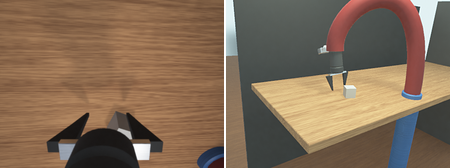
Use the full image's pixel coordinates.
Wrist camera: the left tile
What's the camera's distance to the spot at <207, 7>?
Approximately 143 millimeters.
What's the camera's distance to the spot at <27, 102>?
Approximately 175 millimeters.
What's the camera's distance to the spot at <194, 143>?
Approximately 248 millimeters.
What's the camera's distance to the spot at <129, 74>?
Approximately 171 millimeters.
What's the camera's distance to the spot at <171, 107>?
Approximately 202 millimeters.
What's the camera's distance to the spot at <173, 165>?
Approximately 274 millimeters.
